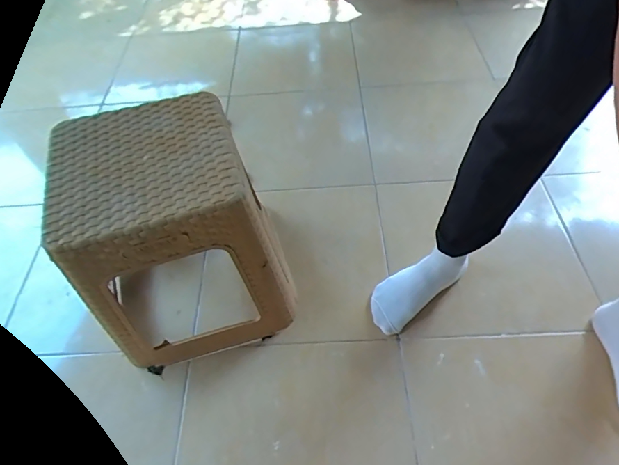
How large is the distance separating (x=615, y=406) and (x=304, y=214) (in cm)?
69.8

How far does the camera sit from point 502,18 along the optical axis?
60.94 inches

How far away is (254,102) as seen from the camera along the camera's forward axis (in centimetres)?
138.4

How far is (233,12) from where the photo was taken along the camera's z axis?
1.782 metres

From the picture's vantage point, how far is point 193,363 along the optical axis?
2.655 feet

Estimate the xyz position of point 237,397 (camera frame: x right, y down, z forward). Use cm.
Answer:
(-13.1, 30.2, 77.3)

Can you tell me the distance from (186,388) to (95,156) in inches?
17.32

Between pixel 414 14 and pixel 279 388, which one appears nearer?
pixel 279 388

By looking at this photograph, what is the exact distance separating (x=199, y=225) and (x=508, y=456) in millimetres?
613

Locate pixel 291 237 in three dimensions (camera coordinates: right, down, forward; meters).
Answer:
(-0.041, 0.010, 0.972)

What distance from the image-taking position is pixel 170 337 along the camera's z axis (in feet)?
2.839

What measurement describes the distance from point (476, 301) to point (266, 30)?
4.422 ft

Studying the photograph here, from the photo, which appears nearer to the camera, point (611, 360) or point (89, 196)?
point (89, 196)

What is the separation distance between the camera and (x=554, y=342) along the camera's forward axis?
2.621 feet

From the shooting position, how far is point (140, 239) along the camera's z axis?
0.563 m

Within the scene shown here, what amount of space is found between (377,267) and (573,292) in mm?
392

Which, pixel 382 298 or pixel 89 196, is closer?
pixel 89 196

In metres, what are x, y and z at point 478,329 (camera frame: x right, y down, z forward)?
(0.329, 0.189, 0.825)

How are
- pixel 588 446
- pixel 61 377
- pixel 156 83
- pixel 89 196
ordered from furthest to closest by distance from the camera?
pixel 156 83
pixel 61 377
pixel 588 446
pixel 89 196

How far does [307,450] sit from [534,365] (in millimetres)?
437

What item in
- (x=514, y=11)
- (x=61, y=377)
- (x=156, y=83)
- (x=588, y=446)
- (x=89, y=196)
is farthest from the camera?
(x=156, y=83)

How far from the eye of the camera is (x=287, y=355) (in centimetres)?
81.2

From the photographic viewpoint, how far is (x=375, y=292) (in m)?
0.869
